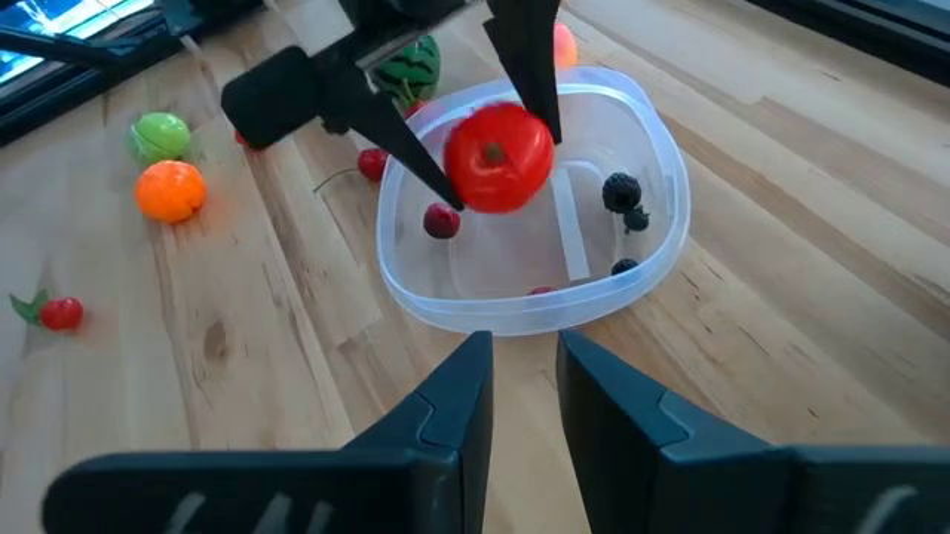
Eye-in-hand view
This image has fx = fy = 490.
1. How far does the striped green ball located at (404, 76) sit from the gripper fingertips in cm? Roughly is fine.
33
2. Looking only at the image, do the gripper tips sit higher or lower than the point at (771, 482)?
higher
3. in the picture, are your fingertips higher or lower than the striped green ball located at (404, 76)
lower
